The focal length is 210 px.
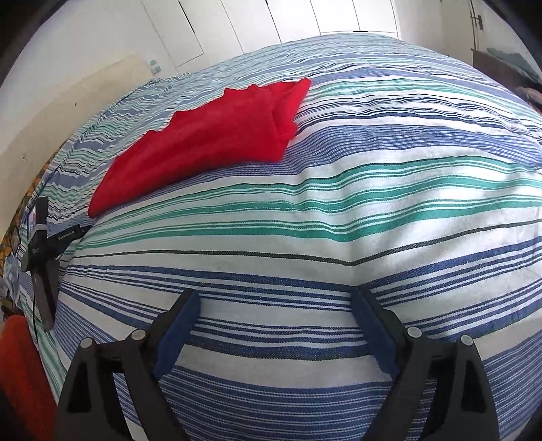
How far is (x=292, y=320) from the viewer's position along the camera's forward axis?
0.09 metres

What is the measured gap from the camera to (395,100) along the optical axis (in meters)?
0.17

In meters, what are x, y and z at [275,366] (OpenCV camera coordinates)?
(0.000, 0.057, 0.075)

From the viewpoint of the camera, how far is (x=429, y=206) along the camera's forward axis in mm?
88

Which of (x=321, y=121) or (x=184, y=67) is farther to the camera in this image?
(x=184, y=67)

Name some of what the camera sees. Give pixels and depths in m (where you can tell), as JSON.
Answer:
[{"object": "bed cover", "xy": [373, 210], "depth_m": 0.107}, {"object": "orange-red sleeve", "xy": [19, 366]}]

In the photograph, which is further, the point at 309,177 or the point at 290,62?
the point at 290,62

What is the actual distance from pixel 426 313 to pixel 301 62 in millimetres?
557

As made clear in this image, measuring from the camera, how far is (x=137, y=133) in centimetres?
47.5

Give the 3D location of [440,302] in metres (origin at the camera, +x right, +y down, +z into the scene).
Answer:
(0.071, 0.030, 0.065)

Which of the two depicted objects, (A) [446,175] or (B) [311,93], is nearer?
(A) [446,175]

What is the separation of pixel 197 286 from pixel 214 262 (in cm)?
1.9

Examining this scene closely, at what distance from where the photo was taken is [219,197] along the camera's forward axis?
15.8 cm

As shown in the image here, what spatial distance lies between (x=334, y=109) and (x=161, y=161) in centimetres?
21.8

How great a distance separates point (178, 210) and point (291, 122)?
0.14 metres

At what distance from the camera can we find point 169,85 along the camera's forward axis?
1006 millimetres

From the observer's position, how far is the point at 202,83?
2.171 ft

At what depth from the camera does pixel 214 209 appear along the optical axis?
0.497ft
